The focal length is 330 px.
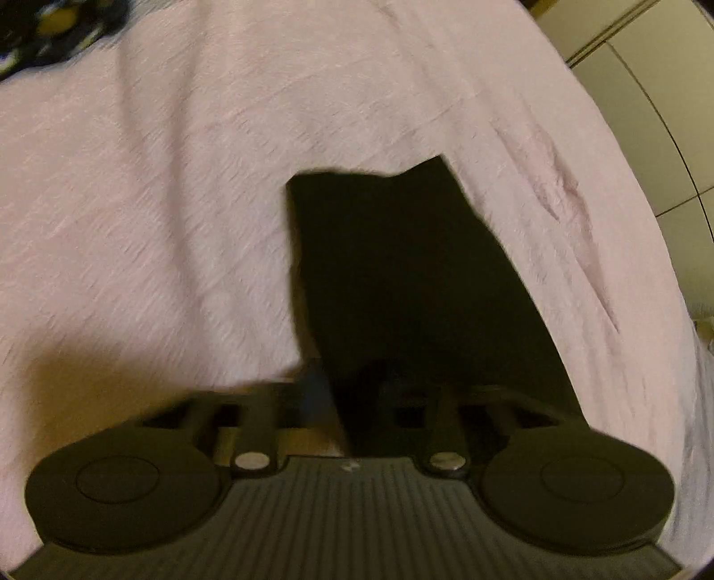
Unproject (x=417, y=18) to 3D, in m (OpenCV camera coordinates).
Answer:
(0.070, -0.285, 0.259)

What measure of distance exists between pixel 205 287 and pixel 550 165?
1.048 ft

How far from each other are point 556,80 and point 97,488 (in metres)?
0.654

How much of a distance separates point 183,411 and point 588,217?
1.231 ft

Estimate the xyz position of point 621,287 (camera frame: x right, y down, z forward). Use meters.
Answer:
(0.306, -0.003, 0.284)

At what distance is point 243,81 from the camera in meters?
0.156

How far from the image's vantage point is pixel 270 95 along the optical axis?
6.34 inches

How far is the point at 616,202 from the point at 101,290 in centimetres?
55.1

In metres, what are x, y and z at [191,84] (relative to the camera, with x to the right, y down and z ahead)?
(-0.087, -0.113, 0.143)

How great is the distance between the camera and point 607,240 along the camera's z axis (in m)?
0.293

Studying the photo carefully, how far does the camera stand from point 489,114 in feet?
0.823

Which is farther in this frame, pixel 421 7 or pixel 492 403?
pixel 421 7

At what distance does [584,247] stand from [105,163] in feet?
1.207

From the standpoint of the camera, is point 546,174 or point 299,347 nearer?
point 299,347

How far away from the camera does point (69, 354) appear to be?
9.5cm

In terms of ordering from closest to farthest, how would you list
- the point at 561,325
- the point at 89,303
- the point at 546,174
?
the point at 89,303
the point at 561,325
the point at 546,174

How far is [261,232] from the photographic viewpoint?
0.144m

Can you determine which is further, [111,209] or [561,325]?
[561,325]

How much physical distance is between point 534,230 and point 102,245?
0.898ft

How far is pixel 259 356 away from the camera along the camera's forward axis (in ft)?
0.430

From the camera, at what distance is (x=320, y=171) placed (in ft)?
0.533

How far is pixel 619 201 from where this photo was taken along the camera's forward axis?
1.171ft

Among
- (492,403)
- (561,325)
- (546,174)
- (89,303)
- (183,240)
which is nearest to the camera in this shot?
(492,403)
